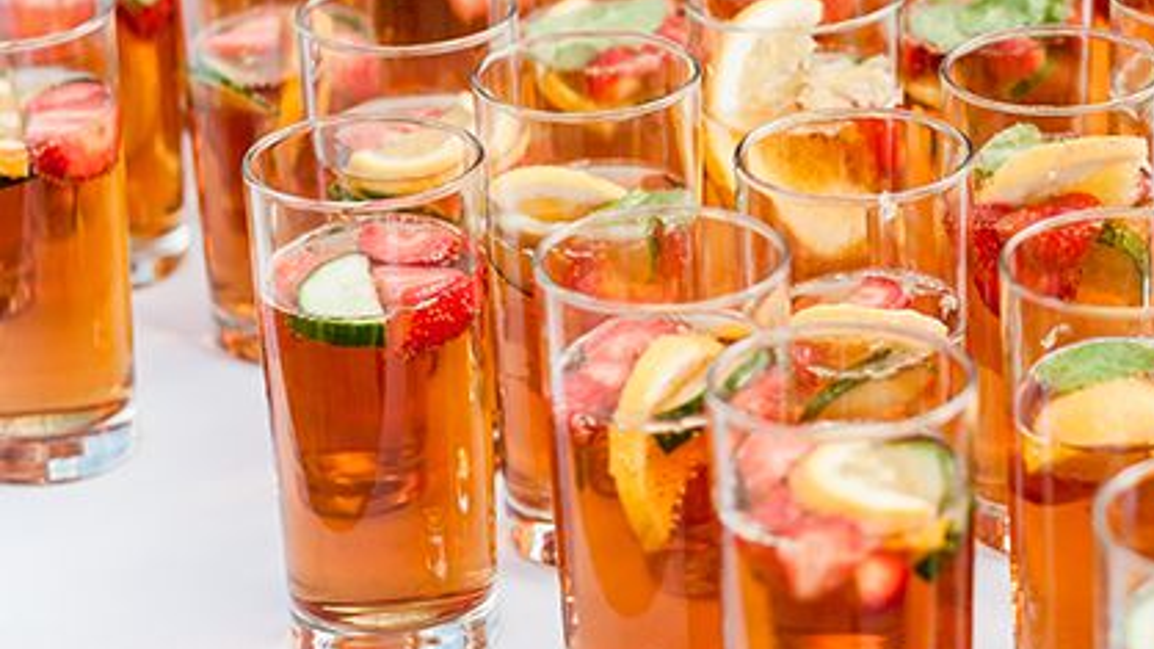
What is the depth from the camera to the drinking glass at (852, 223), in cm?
137.3
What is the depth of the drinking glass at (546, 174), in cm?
142.4
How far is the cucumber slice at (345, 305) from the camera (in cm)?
135.6
